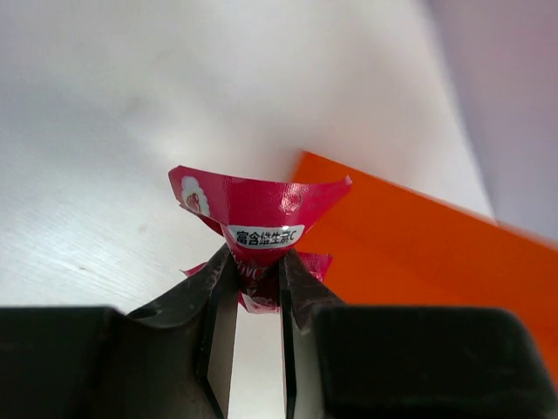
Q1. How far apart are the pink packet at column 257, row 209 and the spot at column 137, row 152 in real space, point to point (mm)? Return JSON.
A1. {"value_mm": 182}

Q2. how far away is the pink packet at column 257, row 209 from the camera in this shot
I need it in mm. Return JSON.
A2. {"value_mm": 110}

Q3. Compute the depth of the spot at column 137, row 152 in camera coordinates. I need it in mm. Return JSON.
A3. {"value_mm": 257}

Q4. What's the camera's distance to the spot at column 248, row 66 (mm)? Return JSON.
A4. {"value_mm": 285}

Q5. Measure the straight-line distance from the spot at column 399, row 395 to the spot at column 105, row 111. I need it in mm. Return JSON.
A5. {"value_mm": 258}

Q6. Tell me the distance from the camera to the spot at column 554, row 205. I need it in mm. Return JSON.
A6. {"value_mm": 511}

